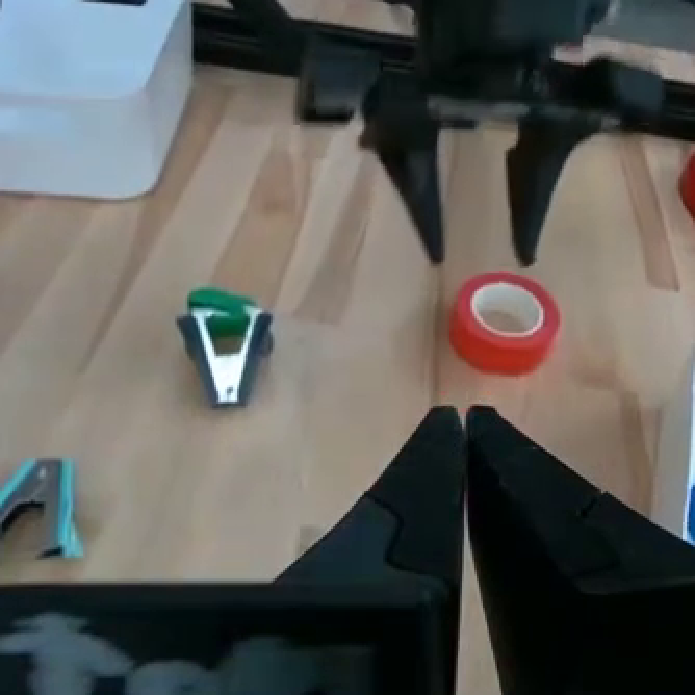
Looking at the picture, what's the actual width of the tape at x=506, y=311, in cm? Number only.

6

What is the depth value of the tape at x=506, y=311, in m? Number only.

0.41

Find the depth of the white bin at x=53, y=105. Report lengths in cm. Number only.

39

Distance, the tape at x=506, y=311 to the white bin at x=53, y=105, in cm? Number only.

29

